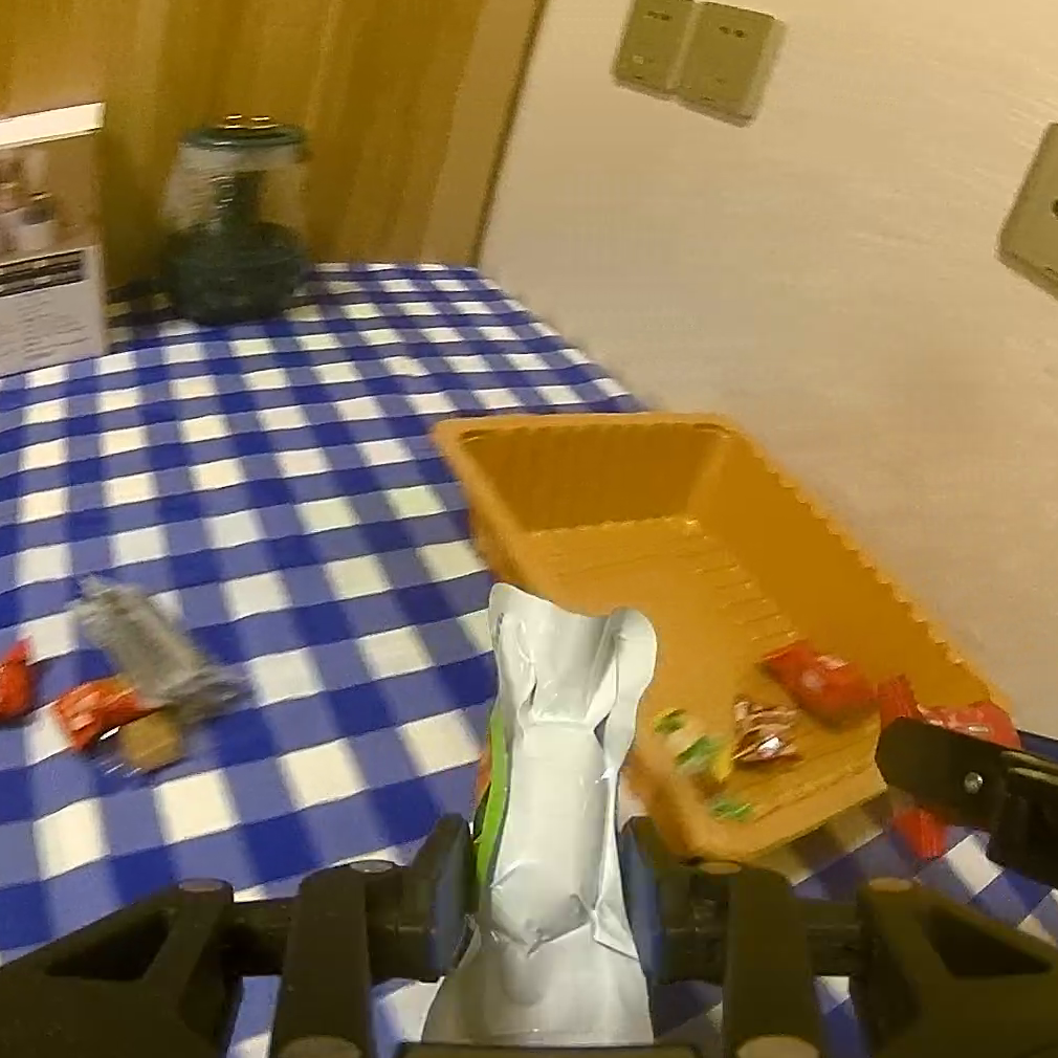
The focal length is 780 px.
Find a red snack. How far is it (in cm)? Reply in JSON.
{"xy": [822, 682], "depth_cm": 39.0}
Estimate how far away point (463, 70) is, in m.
0.605
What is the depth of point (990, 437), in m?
0.389
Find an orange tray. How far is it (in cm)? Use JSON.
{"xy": [665, 516], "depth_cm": 50.7}
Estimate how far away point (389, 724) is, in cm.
34.1
